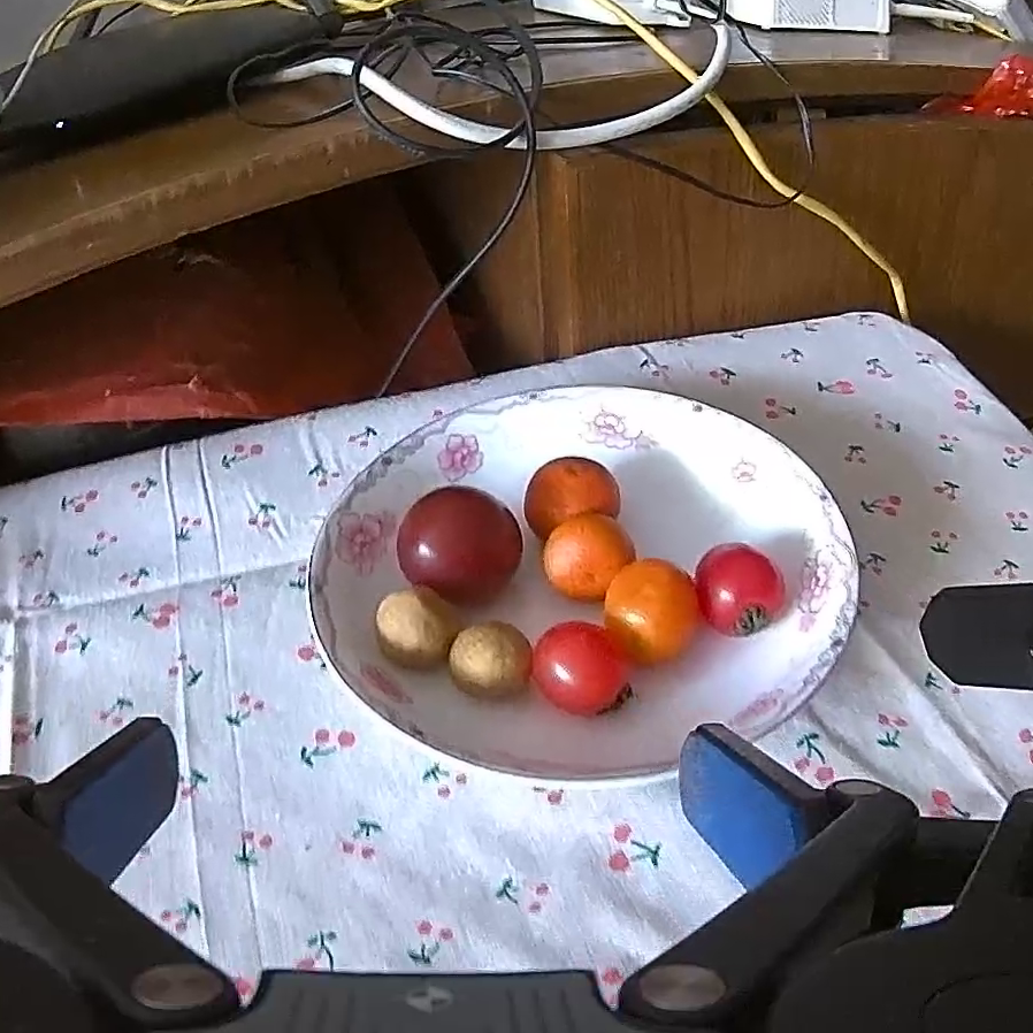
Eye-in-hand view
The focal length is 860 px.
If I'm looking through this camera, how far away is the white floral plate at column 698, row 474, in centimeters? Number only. 32
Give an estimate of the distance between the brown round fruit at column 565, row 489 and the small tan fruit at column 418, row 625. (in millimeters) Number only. 76
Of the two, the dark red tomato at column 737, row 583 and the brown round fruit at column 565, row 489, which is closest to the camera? dark red tomato
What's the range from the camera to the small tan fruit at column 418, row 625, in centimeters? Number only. 26
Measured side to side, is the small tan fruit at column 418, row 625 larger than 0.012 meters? Yes
